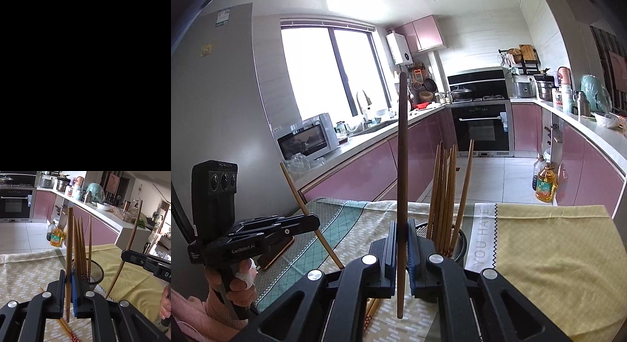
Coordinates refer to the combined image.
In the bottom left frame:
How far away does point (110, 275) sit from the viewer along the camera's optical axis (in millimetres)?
426

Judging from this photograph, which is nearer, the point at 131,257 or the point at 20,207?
the point at 131,257

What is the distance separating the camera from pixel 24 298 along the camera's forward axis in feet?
0.786

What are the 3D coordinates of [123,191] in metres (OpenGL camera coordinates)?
(1.643, 2.497, -3.741)

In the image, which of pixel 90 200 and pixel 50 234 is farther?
pixel 50 234

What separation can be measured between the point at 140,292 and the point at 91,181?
6.116 feet

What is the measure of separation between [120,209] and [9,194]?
199.0cm

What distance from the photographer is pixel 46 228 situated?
7.097ft

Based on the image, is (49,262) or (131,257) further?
(49,262)

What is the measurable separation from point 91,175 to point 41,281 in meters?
1.903

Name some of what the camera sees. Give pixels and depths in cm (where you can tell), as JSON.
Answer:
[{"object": "black mesh holder", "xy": [96, 273]}, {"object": "patterned tablecloth", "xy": [12, 271], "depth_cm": 27.7}, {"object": "pale wooden chopstick", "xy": [69, 239]}]

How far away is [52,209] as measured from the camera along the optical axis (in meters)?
2.043

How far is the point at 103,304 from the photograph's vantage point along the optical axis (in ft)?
0.243

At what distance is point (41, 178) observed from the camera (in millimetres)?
1960

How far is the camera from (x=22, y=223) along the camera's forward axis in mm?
2017

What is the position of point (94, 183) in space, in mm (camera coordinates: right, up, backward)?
(187, 1172, -1525)

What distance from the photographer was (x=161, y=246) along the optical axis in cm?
398.0

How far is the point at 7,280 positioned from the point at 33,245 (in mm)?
1488
